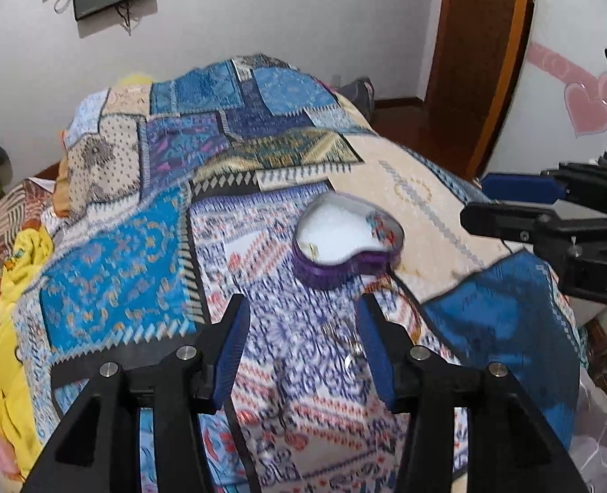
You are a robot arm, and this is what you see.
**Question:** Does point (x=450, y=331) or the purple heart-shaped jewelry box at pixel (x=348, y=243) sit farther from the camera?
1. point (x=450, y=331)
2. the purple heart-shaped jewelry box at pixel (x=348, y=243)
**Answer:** 2. the purple heart-shaped jewelry box at pixel (x=348, y=243)

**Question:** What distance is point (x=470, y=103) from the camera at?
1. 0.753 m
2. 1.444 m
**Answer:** 2. 1.444 m

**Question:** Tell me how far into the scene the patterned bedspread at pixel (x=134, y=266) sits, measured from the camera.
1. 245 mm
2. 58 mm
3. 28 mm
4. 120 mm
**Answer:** 1. 245 mm

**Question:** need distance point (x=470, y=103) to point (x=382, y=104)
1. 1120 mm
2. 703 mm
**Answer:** 2. 703 mm

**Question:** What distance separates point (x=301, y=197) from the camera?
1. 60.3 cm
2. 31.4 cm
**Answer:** 2. 31.4 cm

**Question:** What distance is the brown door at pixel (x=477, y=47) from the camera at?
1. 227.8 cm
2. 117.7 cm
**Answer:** 2. 117.7 cm

